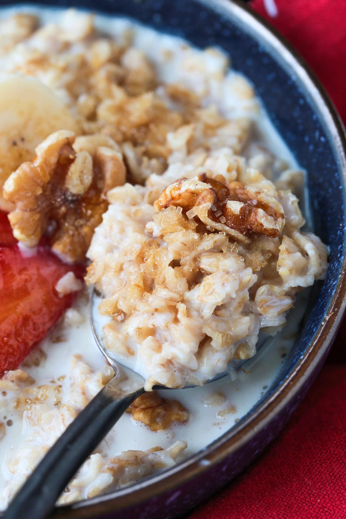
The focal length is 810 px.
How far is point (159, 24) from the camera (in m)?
0.196
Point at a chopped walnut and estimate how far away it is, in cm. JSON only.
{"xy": [64, 191], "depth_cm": 16.1}
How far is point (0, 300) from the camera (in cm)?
15.3
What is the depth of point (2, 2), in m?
0.202
